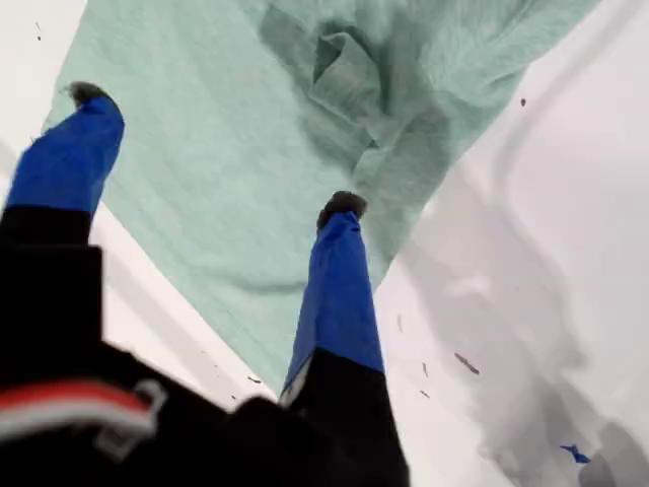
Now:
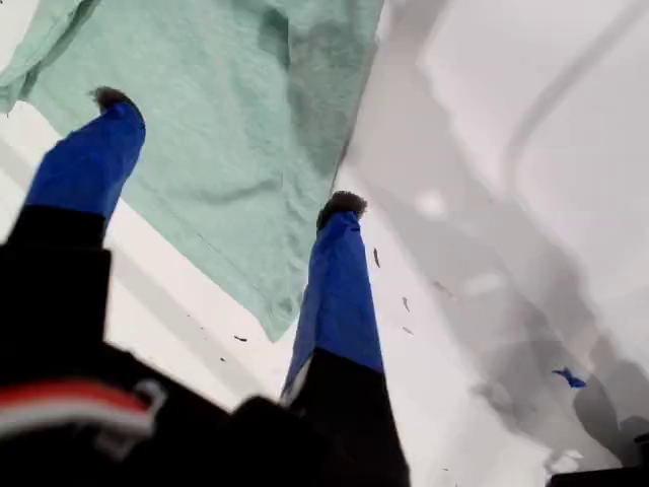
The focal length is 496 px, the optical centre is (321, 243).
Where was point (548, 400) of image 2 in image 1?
[554, 470]
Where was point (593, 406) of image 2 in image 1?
[596, 478]
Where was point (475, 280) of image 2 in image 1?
[495, 356]
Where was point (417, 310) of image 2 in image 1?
[436, 377]
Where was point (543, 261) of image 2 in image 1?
[563, 347]
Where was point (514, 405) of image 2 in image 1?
[521, 472]
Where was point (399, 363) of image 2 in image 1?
[412, 422]
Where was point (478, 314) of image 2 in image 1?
[495, 386]
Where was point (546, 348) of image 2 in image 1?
[557, 424]
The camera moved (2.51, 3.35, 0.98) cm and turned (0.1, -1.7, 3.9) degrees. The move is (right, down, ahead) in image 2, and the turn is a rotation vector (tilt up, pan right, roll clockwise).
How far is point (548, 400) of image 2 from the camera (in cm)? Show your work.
In image 1: (554, 470)
Lens distortion: small
Corrected for the turn = (554, 470) rotated by (-0.1, 1.7, -3.9) degrees = (588, 457)
Disparity in y = 457 - 400 = 57 px
Pixels from centre = 457 - 243 = 214 px
Depth = (focal length * move down - pixels from centre * move ahead) / disparity = (496 * 3.35 - 214 * 0.98) / 57 = (1661.6 - 209.72) / 57 = 1451.88 / 57 = 25.5 cm
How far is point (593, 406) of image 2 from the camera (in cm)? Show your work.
In image 1: (596, 478)
Lens distortion: small
Corrected for the turn = (596, 478) rotated by (-0.1, 1.7, -3.9) degrees = (632, 463)
Disparity in y = 463 - 406 = 57 px
Pixels from centre = 463 - 243 = 220 px
Depth = (focal length * move down - pixels from centre * move ahead) / disparity = (496 * 3.35 - 220 * 0.98) / 57 = (1661.6 - 215.6) / 57 = 1446 / 57 = 25.4 cm
